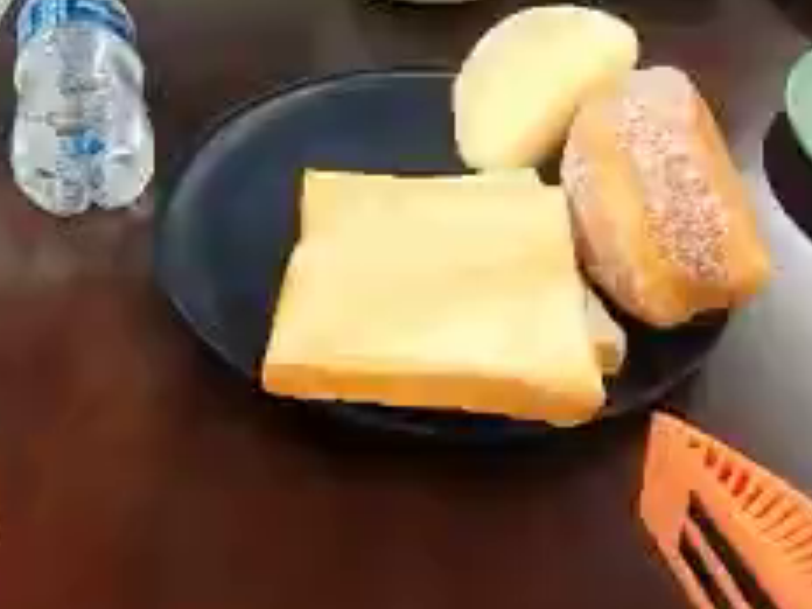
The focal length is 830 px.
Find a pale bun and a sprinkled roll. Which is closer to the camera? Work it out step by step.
Pale bun: at (540, 82), depth ≈ 38.6 cm
Sprinkled roll: at (666, 197), depth ≈ 30.6 cm
Compare the depths: 30.6 < 38.6
Closer: sprinkled roll
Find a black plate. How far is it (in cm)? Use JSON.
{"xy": [225, 288], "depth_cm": 34.5}
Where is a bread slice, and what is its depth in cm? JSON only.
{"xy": [439, 288], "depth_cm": 30.1}
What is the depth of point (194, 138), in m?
0.444
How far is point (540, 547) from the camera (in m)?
0.263
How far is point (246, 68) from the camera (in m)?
0.502
